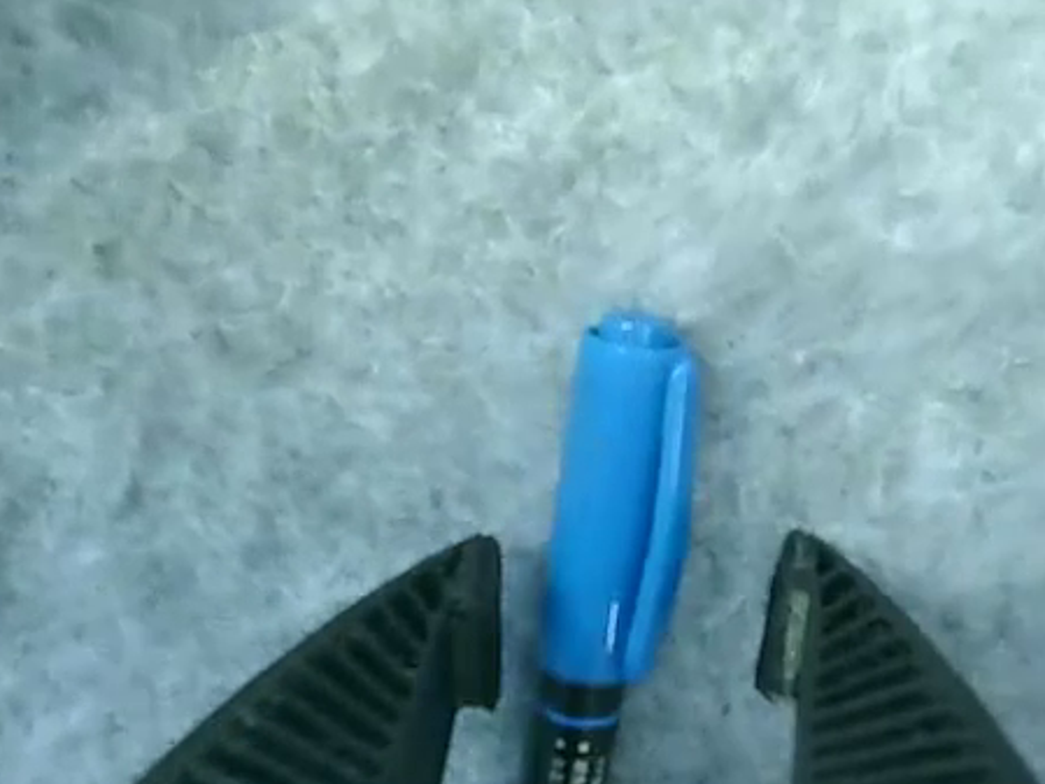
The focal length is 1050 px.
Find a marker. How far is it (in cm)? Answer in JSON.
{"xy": [617, 489], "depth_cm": 11.4}
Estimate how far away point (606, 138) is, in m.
0.114
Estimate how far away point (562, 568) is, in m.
0.119
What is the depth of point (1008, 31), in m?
0.106
